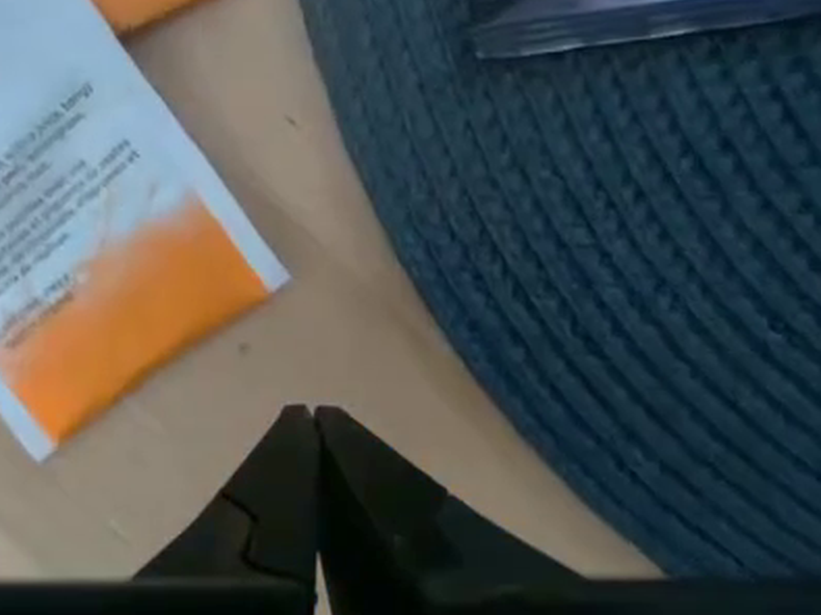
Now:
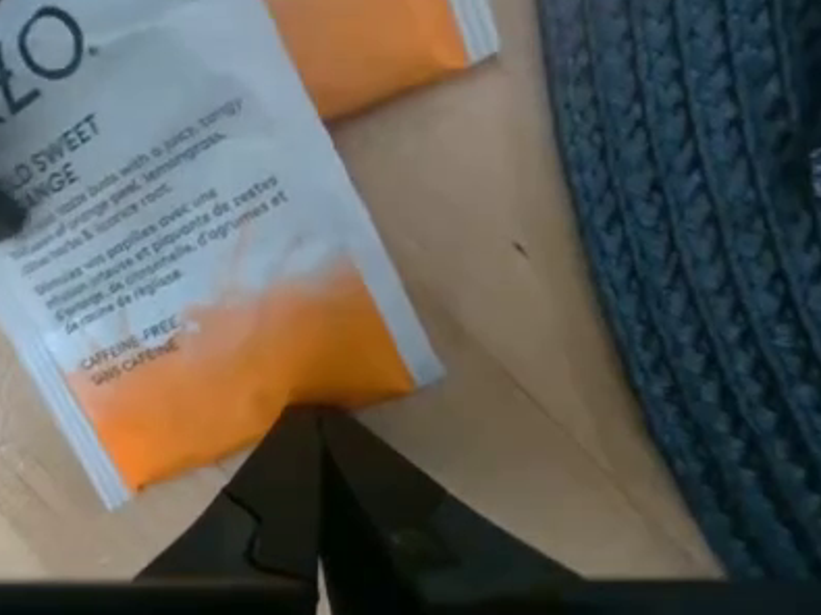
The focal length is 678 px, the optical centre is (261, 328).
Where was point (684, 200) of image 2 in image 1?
[400, 73]
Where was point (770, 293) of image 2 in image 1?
[464, 139]
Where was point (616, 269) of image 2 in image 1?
[360, 128]
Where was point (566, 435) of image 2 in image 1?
[340, 267]
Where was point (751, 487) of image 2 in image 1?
[466, 284]
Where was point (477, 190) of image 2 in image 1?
[255, 79]
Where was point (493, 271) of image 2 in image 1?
[274, 143]
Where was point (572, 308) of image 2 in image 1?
[334, 166]
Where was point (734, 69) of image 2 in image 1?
out of view
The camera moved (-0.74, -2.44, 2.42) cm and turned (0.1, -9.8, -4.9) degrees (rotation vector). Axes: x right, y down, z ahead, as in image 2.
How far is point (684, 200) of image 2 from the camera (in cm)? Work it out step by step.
Match in image 1: (400, 73)
Lens distortion: small
Without the rotation = (400, 73) rotated by (-0.1, 9.8, 4.9) degrees = (549, 79)
Parallax in x = 549 − 684 = -135 px
Pixels from centre = 549 − 261 = 288 px
Depth = (focal length × move right − pixels from centre × move ahead) / parallax = (678 × (-0.74) − 288 × 2.42) / (-135) = (-501.72 − 696.96) / (-135) = -1198.68 / (-135) = 8.9 cm
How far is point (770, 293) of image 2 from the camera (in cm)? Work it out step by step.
Match in image 1: (464, 139)
Lens distortion: small
Without the rotation = (464, 139) rotated by (-0.1, 9.8, 4.9) degrees = (615, 151)
Parallax in x = 615 − 770 = -155 px
Pixels from centre = 615 − 261 = 354 px
Depth = (focal length × move right − pixels from centre × move ahead) / parallax = (678 × (-0.74) − 354 × 2.42) / (-155) = (-501.72 − 856.68) / (-155) = -1358.4 / (-155) = 8.8 cm
